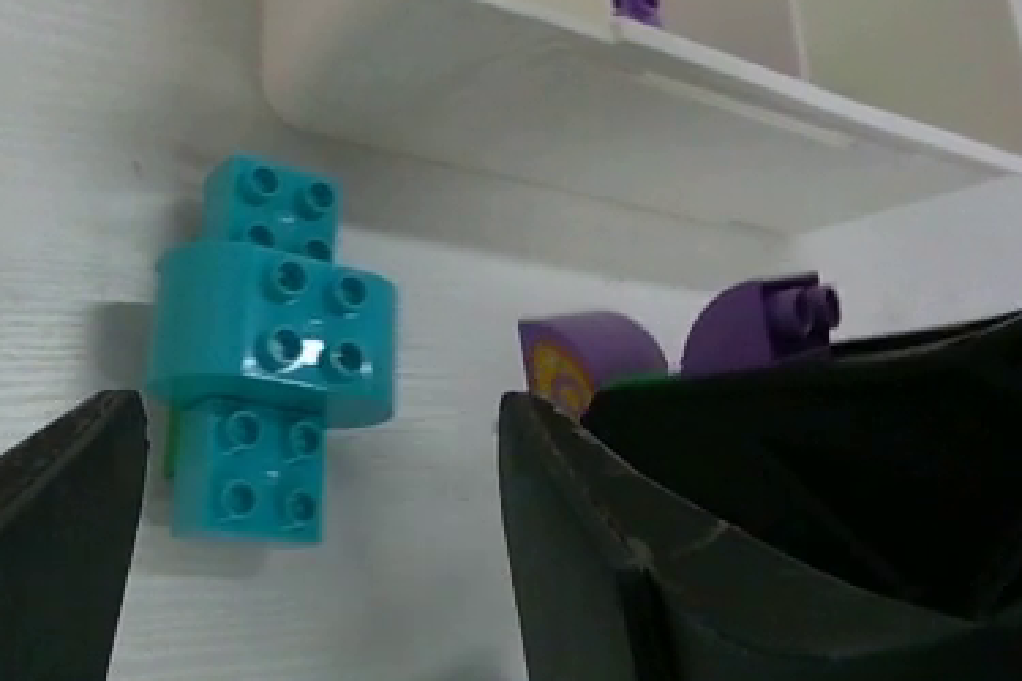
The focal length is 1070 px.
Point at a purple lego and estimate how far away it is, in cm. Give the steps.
Position in the image: (761, 322)
Edge pixels: (691, 333), (842, 312)
Apparent span = √((842 − 691)² + (333 − 312)²) = 152 px
Real span ≈ 2.9 cm
Depth = focal length × real span ÷ apparent span = 1070 × 2.9 ÷ 152 = 20.4 cm
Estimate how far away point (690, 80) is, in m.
0.280
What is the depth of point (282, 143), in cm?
31.4
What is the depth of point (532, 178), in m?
0.356
